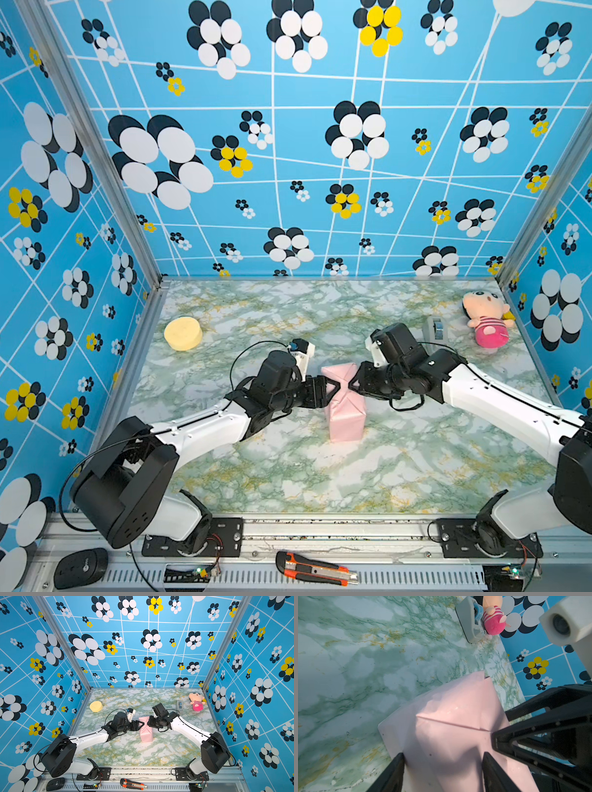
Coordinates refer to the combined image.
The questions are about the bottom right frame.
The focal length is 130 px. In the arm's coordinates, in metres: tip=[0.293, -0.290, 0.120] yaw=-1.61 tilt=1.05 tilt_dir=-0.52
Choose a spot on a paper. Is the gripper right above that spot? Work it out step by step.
Paper: at (449, 734)
Spot straight below the gripper: (441, 759)
Error right in the picture ~ -0.010 m, after correcting for the viewing angle (in raw pixels, the point is right of the landing spot)
Error up in the picture ~ 0.015 m
Picture right, in the arm's axes = (cos(yaw), sin(yaw)) = (cos(-1.61), sin(-1.61)) = (-0.039, -0.999)
Picture up, in the arm's axes = (-sin(yaw), cos(yaw)) = (0.999, -0.039)
Move = error right * picture right + error up * picture up = -0.010 * (-0.039, -0.999) + 0.015 * (0.999, -0.039) = (0.015, 0.009) m
New position = tip + move = (0.293, -0.290) + (0.015, 0.009) = (0.308, -0.281) m
Length of the move = sqrt(0.015**2 + 0.009**2) = 0.017 m
Lined up (within 0.02 m)? 0.017 < 0.02, so yes
